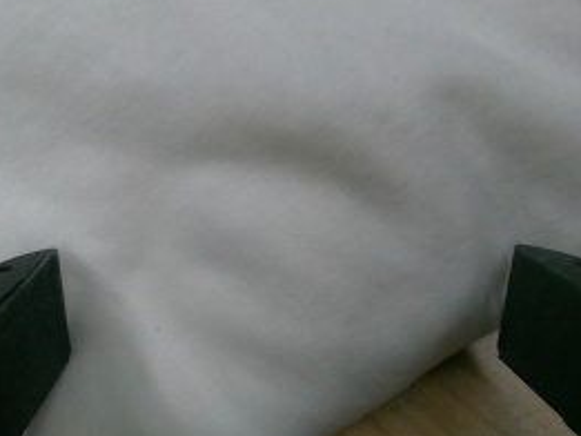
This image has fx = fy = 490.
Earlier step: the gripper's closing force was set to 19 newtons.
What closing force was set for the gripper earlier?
19 newtons
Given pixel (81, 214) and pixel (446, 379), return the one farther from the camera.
pixel (446, 379)
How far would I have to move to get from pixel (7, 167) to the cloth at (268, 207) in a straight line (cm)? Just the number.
5
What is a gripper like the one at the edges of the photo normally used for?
It is used for grasping and moving objects.
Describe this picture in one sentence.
A pale, softly wrinkled piece of fabric fills most of the view, with a bit of wooden surface at the bottom right and dark gripper fingers at both sides.
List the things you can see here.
Pale fabric, wooden surface, two dark gripper fingers
